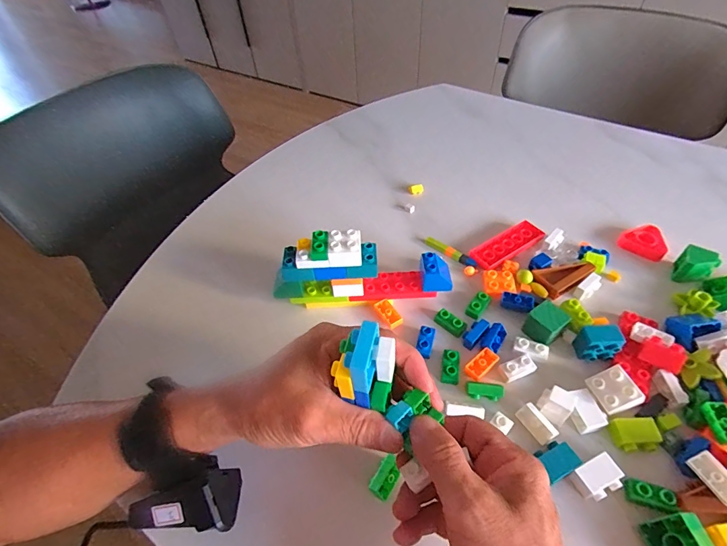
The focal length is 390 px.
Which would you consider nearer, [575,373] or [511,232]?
[575,373]

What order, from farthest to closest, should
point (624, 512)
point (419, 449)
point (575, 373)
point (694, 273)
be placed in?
point (694, 273) → point (575, 373) → point (624, 512) → point (419, 449)

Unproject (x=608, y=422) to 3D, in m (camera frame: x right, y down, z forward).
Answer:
(0.206, 0.126, 0.327)

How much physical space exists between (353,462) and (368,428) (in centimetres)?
9.4

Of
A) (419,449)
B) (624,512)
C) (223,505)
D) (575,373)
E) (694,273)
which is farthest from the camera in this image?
(694,273)

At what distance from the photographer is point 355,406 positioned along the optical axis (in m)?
0.25

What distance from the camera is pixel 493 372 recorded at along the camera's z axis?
37.2 centimetres

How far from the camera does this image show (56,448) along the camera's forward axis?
282 millimetres

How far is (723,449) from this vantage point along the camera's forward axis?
302mm

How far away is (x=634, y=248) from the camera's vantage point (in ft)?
1.52

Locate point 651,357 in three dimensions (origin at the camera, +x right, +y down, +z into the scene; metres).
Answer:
(0.261, 0.077, 0.352)

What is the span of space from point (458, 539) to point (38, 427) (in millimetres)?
306

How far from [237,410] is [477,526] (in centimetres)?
15.6

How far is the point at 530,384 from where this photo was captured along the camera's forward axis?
0.36 m

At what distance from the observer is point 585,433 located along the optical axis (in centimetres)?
32.7

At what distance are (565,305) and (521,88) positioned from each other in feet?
3.73

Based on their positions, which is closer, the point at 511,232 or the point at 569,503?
the point at 569,503

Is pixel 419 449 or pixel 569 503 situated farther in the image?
pixel 569 503

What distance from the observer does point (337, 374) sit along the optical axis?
230 mm

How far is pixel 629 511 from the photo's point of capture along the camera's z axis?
291 mm

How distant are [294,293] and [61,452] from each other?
0.746 ft

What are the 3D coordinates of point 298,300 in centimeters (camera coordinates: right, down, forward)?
(-7.1, 3.0, 42.4)

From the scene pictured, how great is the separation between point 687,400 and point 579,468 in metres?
0.12
